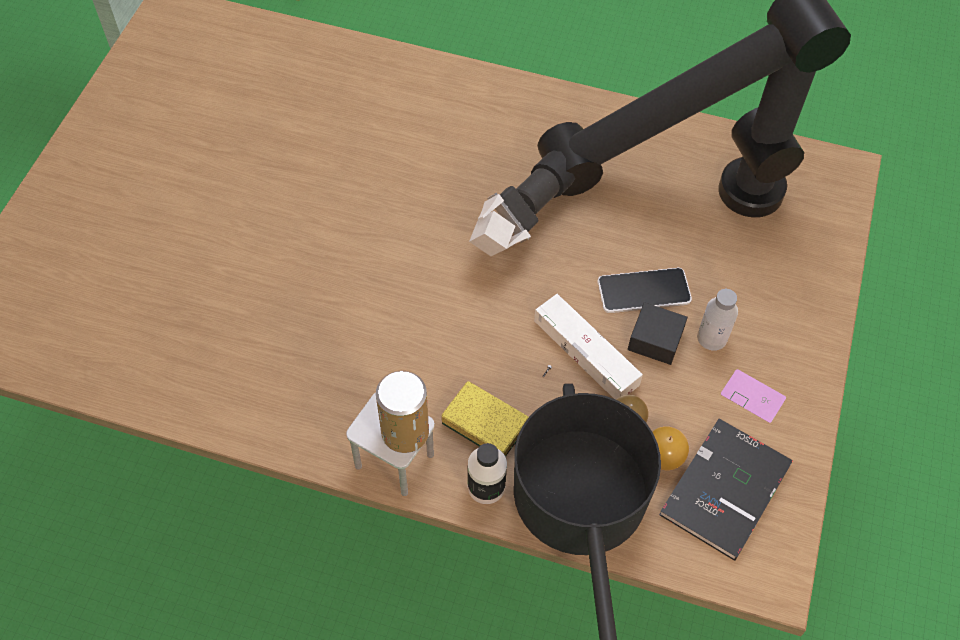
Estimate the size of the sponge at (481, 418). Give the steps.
True size: about 11.1 cm
Edge pixels: (452, 401), (516, 438)
Apparent size = sqrt((516 - 452)^2 + (438 - 401)^2) = 74 px
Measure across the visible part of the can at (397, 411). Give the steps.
True size: about 6.3 cm
Edge pixels: (378, 413), (427, 409)
Apparent size = sqrt((427 - 378)^2 + (413 - 409)^2) = 49 px
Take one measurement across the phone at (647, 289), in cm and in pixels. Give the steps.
True size: about 14.3 cm
Edge pixels: (600, 295), (687, 285)
Apparent size = sqrt((687 - 600)^2 + (295 - 285)^2) = 88 px
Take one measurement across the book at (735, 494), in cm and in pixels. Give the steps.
True size: about 12.1 cm
Edge pixels: (688, 467), (763, 510)
Apparent size = sqrt((763 - 688)^2 + (510 - 467)^2) = 86 px
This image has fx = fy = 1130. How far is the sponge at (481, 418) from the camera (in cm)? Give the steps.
Depth = focal length * true size / apparent size = 1130 * 11.1 / 74 = 169.5 cm
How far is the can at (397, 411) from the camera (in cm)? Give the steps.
Depth = focal length * true size / apparent size = 1130 * 6.3 / 49 = 145.3 cm
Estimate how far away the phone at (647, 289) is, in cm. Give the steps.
Depth = focal length * true size / apparent size = 1130 * 14.3 / 88 = 183.6 cm
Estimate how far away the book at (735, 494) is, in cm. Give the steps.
Depth = focal length * true size / apparent size = 1130 * 12.1 / 86 = 159.0 cm
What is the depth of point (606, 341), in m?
1.72
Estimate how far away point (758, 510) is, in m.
1.60
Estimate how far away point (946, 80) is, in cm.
313.6
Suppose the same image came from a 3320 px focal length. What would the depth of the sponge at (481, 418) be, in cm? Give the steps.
Depth = focal length * true size / apparent size = 3320 * 11.1 / 74 = 498.0 cm
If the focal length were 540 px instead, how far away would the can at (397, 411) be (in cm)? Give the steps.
Depth = focal length * true size / apparent size = 540 * 6.3 / 49 = 69.4 cm
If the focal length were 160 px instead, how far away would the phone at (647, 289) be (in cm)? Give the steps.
Depth = focal length * true size / apparent size = 160 * 14.3 / 88 = 26.0 cm
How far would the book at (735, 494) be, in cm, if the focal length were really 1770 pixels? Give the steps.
Depth = focal length * true size / apparent size = 1770 * 12.1 / 86 = 249.0 cm
